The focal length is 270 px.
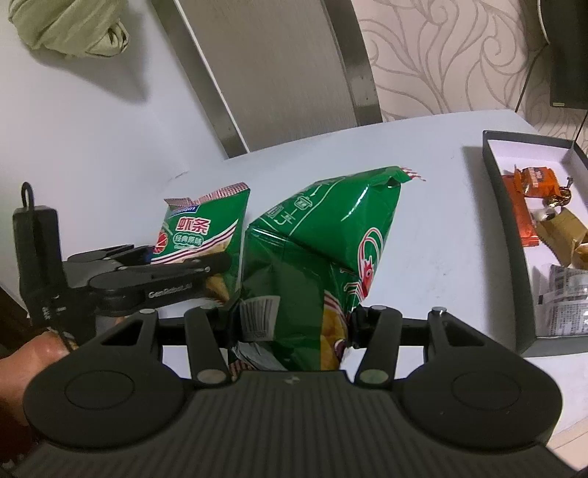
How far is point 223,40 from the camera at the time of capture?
0.46 meters

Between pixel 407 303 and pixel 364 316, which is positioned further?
pixel 407 303

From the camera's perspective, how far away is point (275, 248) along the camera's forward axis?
0.11 m

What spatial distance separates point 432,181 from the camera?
0.32m

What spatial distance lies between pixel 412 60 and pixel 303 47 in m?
0.24

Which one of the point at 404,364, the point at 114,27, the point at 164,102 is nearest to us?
the point at 404,364

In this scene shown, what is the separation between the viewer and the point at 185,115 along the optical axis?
2.102ft

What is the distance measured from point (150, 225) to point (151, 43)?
0.46 metres

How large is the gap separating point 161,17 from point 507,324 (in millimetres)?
755

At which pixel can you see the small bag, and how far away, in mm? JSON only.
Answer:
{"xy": [206, 228], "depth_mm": 233}

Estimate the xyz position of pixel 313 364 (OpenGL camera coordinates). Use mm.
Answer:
(7, -48, -91)

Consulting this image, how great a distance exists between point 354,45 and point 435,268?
1.427ft

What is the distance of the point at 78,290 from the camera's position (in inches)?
4.97

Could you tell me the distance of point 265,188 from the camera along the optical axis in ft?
1.43

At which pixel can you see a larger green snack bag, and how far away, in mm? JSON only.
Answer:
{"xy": [323, 242], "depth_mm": 104}

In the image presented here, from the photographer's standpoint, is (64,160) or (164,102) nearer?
(64,160)

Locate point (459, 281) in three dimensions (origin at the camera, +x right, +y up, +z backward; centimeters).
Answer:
(15.4, -4.7, -21.7)

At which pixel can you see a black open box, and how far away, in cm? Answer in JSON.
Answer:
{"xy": [506, 222], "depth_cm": 22.2}

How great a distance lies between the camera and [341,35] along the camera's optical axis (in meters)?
0.42

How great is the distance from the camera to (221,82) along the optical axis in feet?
1.74
